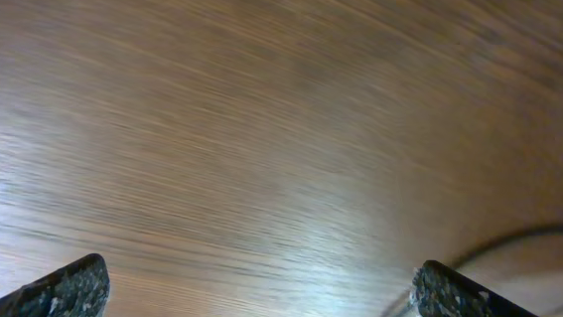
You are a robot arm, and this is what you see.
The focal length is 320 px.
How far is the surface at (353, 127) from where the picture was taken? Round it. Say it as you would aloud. sixteen centimetres
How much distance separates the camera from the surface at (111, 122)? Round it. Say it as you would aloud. fifteen centimetres
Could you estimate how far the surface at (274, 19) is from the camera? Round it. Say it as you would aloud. thirteen centimetres
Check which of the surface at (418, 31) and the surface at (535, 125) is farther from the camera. the surface at (535, 125)
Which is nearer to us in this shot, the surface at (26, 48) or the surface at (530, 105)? the surface at (26, 48)
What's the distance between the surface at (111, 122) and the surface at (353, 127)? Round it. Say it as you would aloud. eleven centimetres
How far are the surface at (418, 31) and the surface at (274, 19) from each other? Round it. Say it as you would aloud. six centimetres
